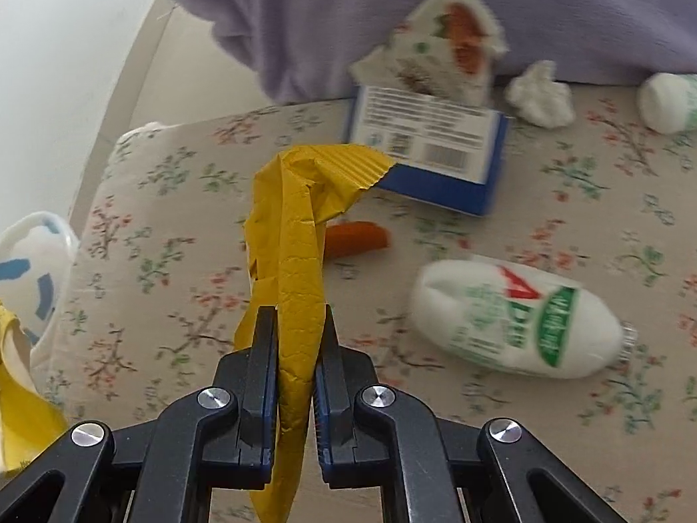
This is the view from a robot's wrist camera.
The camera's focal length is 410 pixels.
The real-world width of the blue box is close to 5.7 centimetres.
From the lens, the yellow wrapper located at x=308, y=185 is about 10.6 centimetres away.
For the matt floral cloth versus the blue box, closer to the camera is the blue box.
